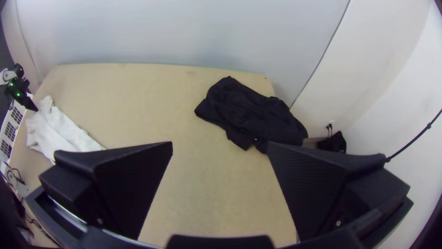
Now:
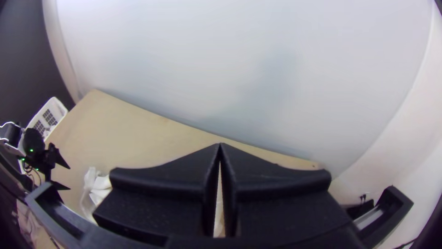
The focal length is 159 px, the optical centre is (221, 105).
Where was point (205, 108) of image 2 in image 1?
[158, 44]
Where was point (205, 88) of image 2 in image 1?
[156, 24]
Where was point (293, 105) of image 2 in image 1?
[234, 25]
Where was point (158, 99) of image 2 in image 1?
[115, 50]
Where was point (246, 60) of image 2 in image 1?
out of view
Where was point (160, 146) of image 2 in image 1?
[123, 84]
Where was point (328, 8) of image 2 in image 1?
out of view
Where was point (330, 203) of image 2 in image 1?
on the gripper
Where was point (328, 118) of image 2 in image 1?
[268, 33]
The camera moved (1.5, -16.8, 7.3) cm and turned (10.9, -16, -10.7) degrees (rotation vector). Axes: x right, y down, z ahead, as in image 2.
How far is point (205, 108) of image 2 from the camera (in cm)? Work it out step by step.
Match in image 1: (158, 44)
Lens distortion: too large to triangulate
Depth ≈ 58.1 cm
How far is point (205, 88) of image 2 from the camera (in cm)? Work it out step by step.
Match in image 1: (156, 24)
Lens distortion: too large to triangulate
Depth ≈ 52.1 cm
